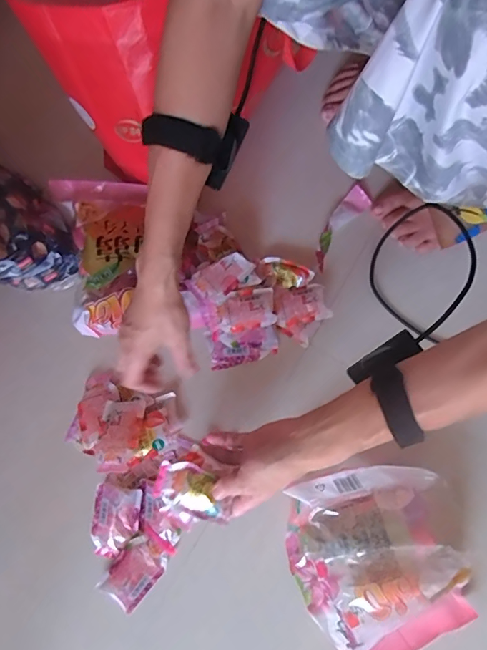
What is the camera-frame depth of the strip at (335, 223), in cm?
57.7
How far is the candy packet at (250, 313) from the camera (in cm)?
53.2
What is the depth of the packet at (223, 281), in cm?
52.8
